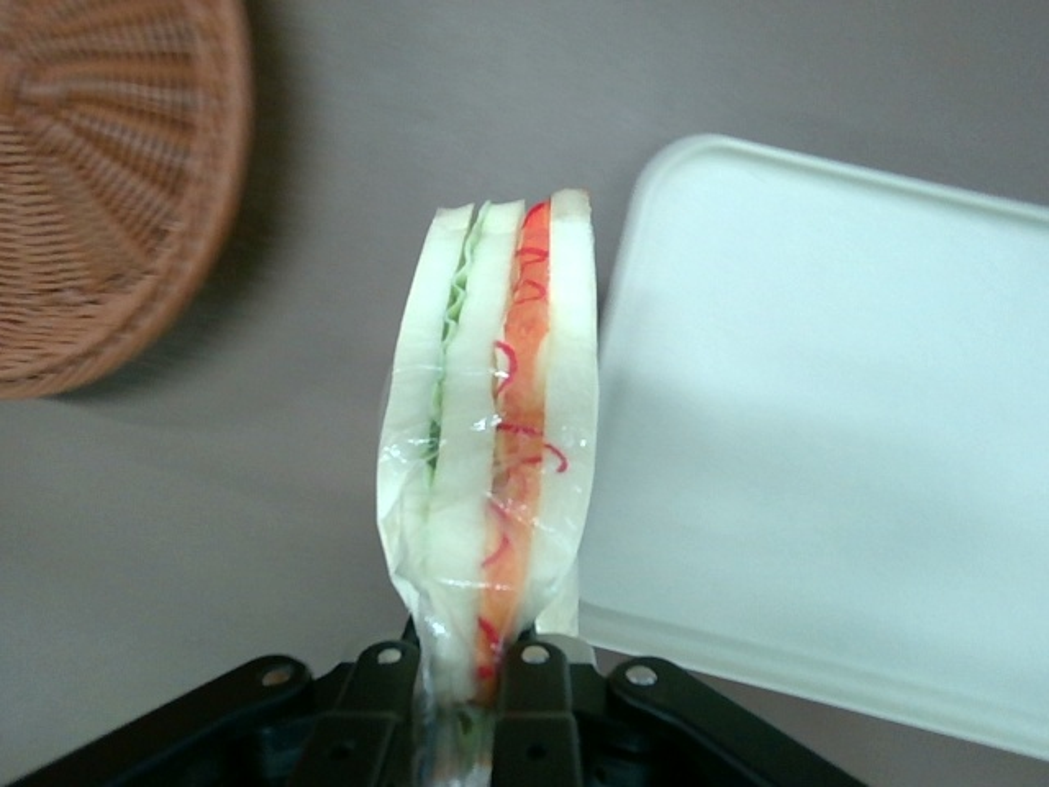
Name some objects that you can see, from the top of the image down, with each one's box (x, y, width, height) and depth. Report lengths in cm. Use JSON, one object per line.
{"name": "brown wicker basket", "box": [0, 0, 251, 398], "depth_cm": 29.9}
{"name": "white plastic tray", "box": [580, 138, 469, 619], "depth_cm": 32.3}

